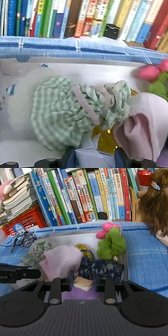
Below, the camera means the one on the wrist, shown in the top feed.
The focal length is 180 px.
**What's the depth to the white box seen at (63, 66)? Measure in mm. No need to be exact. Tell me briefly.**
It's about 280 mm away.

**Find the depth of the spot at (139, 42). Measure in mm. No need to be exact. Tell me briefly.**
That's 449 mm.

**Please tell me whether the spot at (85, 70) or the spot at (53, 22) is farther from the camera. Tell me briefly.**
The spot at (53, 22), it's more distant.

**Seen from the camera, which is farther off, the spot at (116, 27) or the spot at (13, 73)? Tell me briefly.**
I'd go with the spot at (116, 27).

